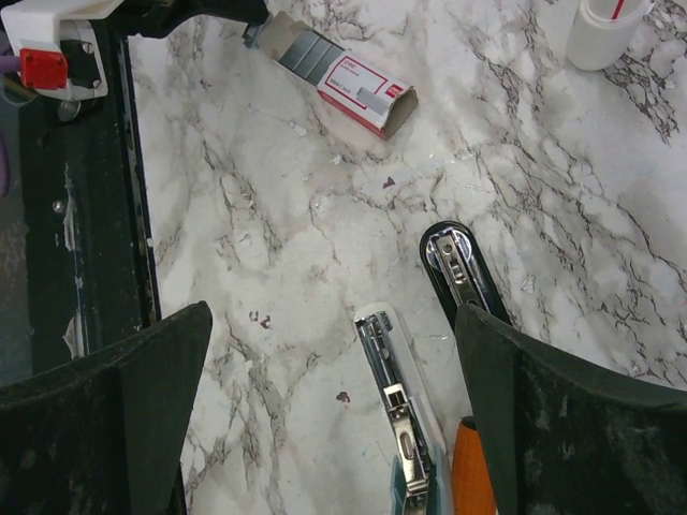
- depth from camera for pixel (121, 305)
Round it.
- 36 cm
- depth of pixel (92, 312)
Round it.
- 37 cm
- What distance separates pixel (356, 425) from pixel (92, 312)? Round it.
- 25 cm
- How far off is pixel (164, 126) from whoever took this picture? Round it.
- 38 cm
- Depth reading at pixel (662, 447)? Round it.
- 5 cm
- Is the gap between the camera and pixel (326, 41) smaller than 14 cm? Yes or no?
- no
